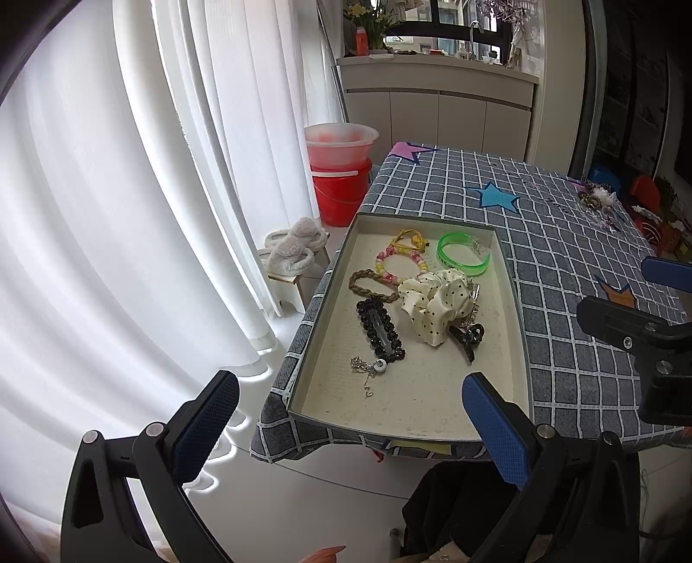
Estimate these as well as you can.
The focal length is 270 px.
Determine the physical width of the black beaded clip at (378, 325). 0.029 metres
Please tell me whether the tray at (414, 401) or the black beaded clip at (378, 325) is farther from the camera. the black beaded clip
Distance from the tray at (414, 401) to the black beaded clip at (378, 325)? 0.089 metres
